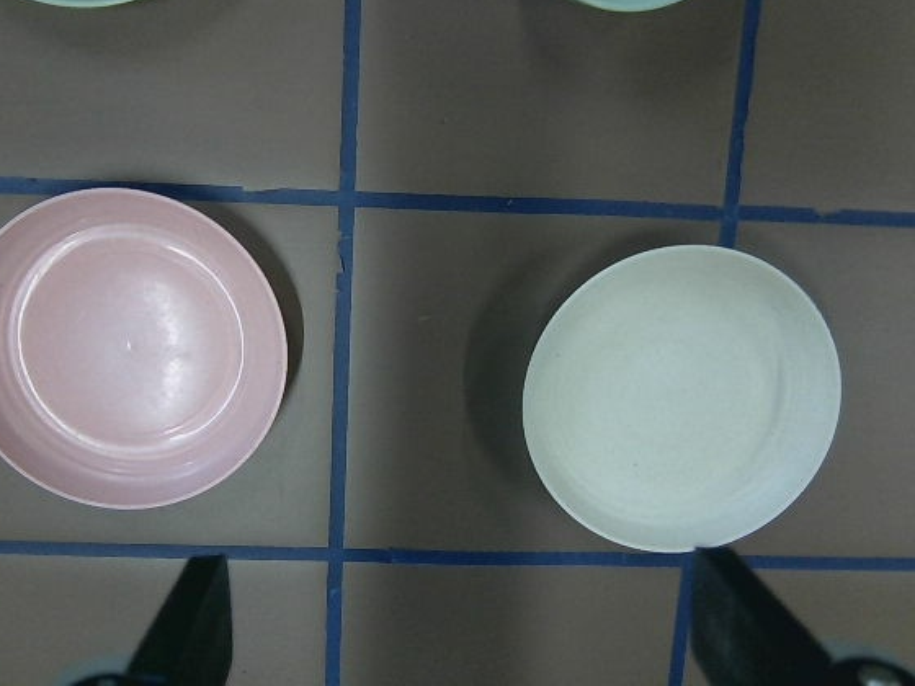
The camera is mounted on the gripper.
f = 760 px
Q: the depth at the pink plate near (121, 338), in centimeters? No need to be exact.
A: About 48 centimeters.
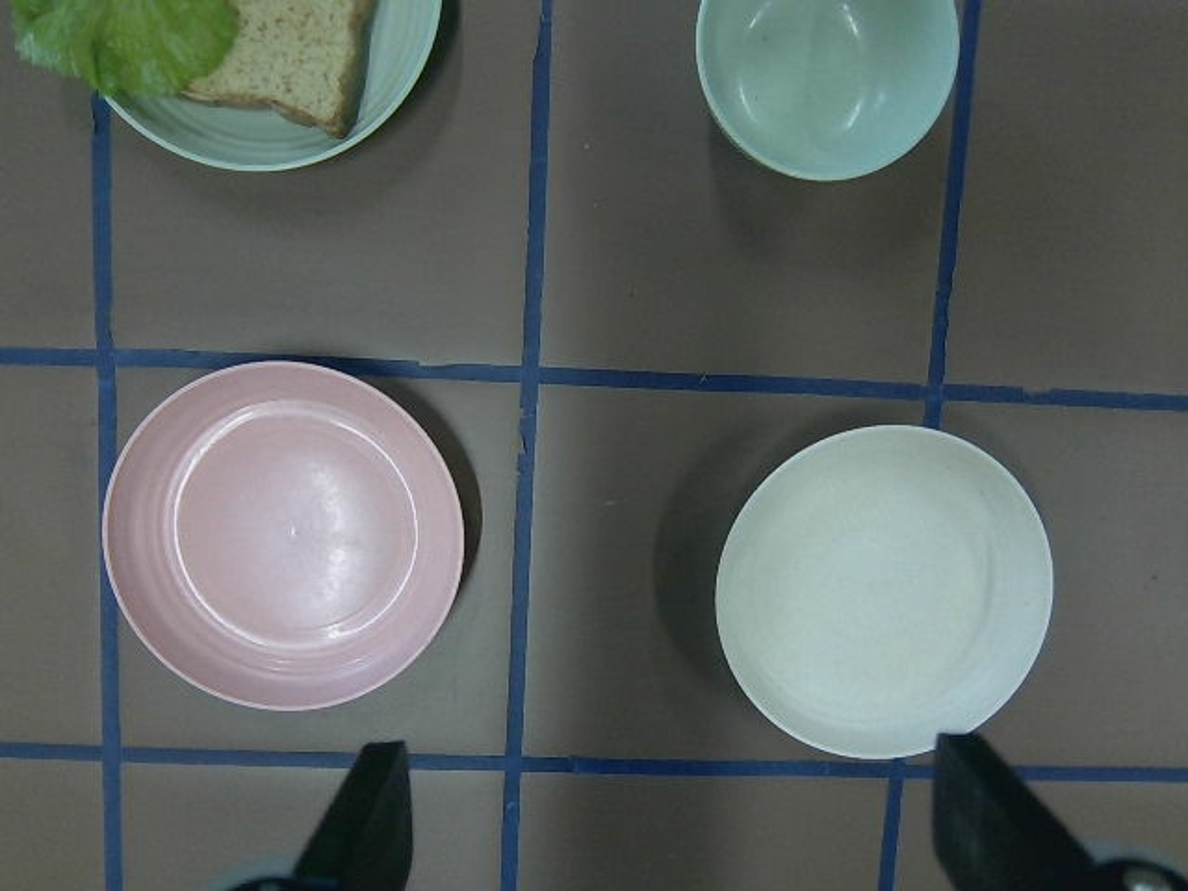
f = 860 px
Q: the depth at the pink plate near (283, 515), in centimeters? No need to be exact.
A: About 51 centimeters.
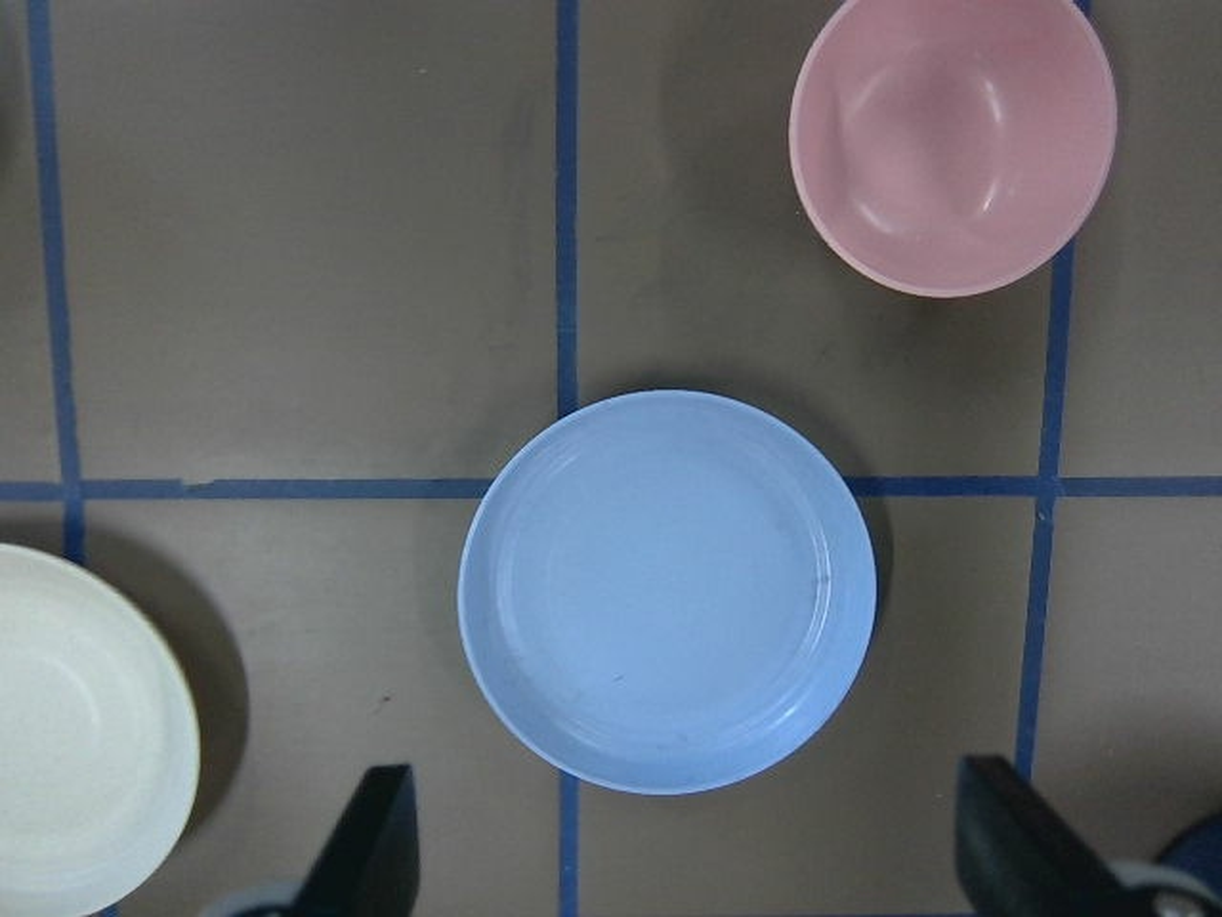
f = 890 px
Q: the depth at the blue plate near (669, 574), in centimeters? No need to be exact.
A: About 45 centimeters.
